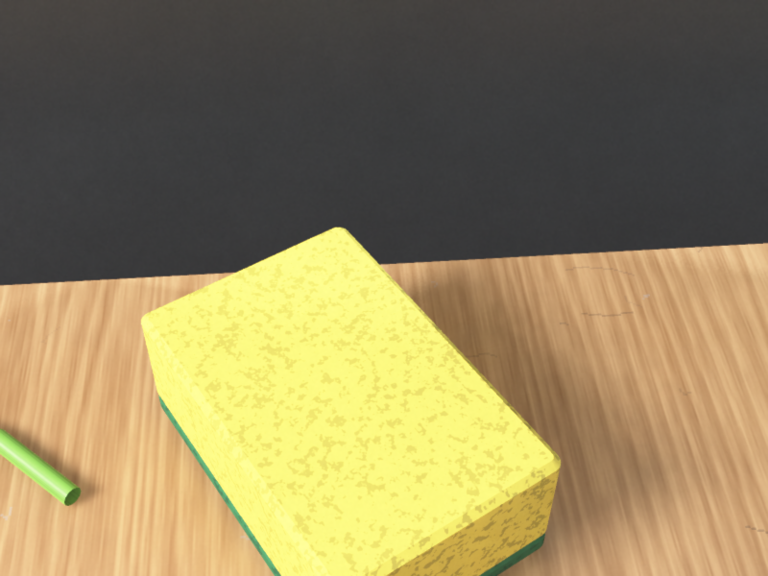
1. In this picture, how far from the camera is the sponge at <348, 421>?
Roughly 27.8 cm.
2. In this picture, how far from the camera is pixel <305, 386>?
Roughly 28.5 cm.
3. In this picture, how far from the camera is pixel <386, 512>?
Roughly 26.0 cm.
